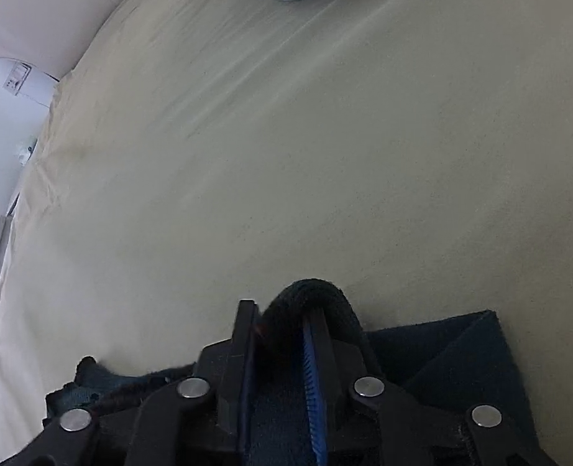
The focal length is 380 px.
- point (273, 6) rearward offset from point (252, 93): 0.053 metres
- point (465, 209) distance to camera: 0.123 metres
- lens-to-point (252, 213) distance: 0.193 metres
- point (453, 97) depth (from camera): 0.141 metres
- deeper of point (135, 433) and point (282, 96): point (282, 96)
